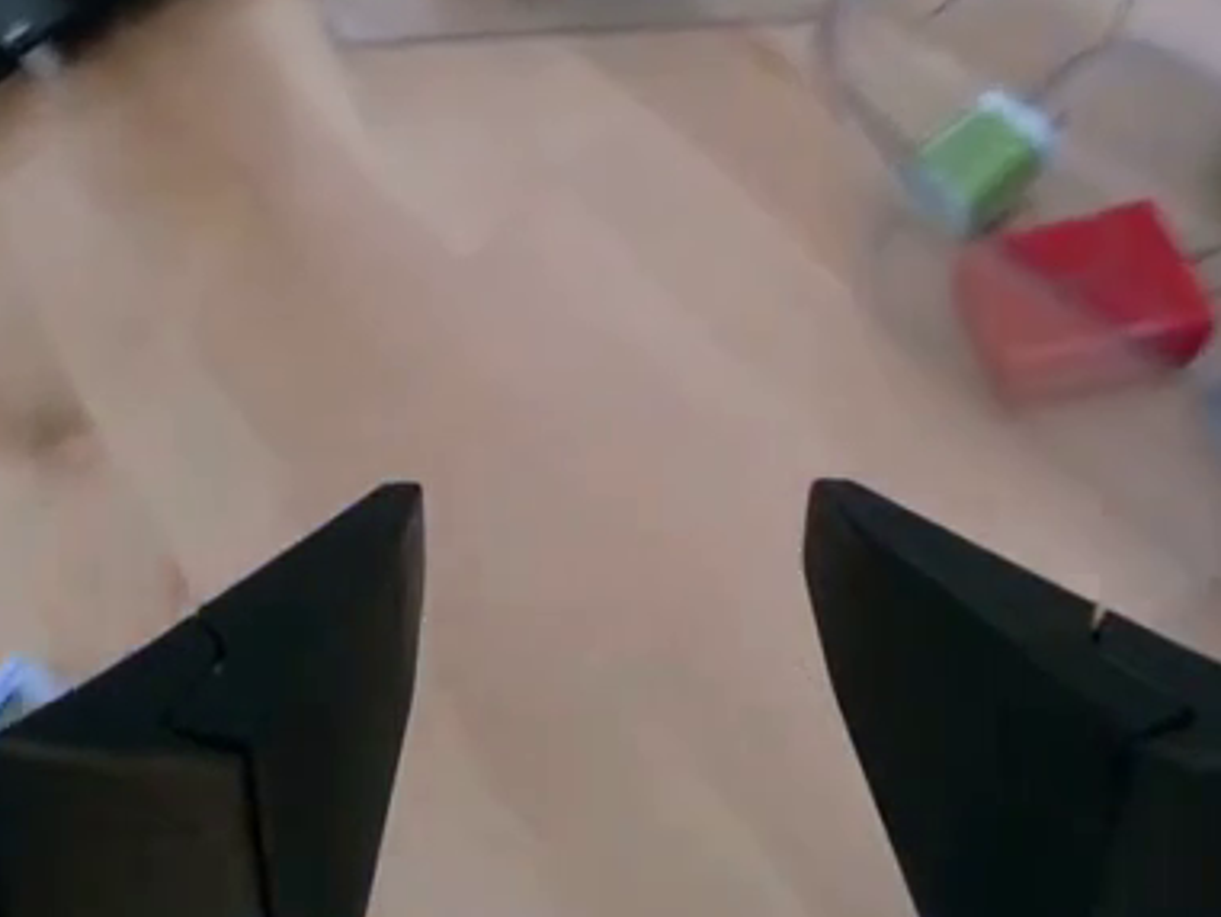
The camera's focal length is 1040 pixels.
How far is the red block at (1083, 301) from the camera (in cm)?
30.7
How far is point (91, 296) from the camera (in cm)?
41.3
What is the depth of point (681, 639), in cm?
29.9
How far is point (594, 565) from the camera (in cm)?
31.6
